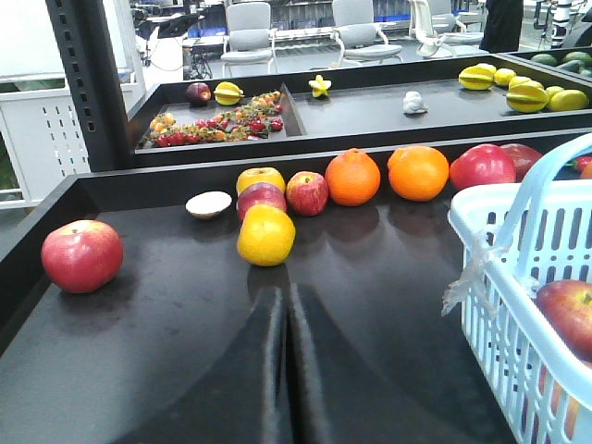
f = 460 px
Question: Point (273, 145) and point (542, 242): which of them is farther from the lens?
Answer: point (273, 145)

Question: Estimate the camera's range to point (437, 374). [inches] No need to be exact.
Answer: 17 inches

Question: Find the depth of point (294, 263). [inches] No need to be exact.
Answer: 25 inches

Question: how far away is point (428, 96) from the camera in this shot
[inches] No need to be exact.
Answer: 54 inches

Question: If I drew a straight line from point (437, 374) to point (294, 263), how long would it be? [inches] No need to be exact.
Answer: 10 inches

